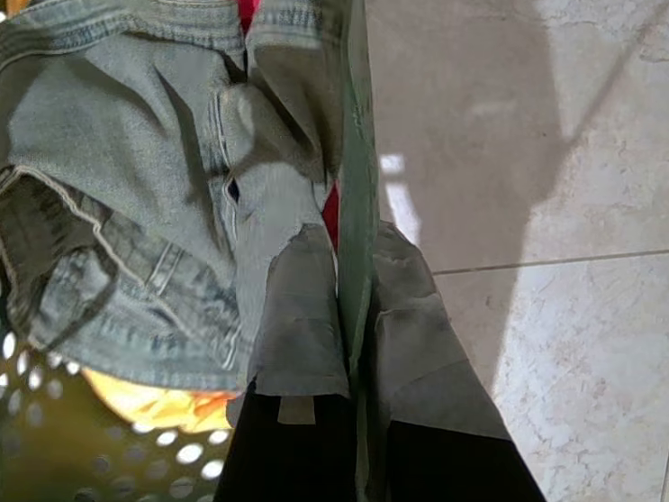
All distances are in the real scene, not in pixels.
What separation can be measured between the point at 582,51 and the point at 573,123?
0.06m

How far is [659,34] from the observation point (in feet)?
1.58

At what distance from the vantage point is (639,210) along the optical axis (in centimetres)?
52.7

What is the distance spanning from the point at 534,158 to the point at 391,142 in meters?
0.12

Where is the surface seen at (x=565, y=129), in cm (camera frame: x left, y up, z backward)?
(-19.1, 10.0, -49.7)

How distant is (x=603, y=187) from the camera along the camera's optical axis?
0.52 m

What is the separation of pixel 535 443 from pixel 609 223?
232 mm

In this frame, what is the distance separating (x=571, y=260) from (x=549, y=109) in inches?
5.42

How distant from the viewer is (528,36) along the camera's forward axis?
47.2cm

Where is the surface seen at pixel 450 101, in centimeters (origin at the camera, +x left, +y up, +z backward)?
(-9.3, 12.0, -48.0)

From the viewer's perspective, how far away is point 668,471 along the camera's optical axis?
627mm

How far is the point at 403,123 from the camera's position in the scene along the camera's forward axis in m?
0.48

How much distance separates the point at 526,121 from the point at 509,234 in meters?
0.10

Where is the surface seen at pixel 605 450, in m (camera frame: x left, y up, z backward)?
(-0.277, -0.205, -0.608)

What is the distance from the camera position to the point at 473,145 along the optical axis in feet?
1.62

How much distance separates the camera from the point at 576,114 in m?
0.49

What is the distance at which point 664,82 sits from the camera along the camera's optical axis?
0.49m

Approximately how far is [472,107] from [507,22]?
0.07 metres
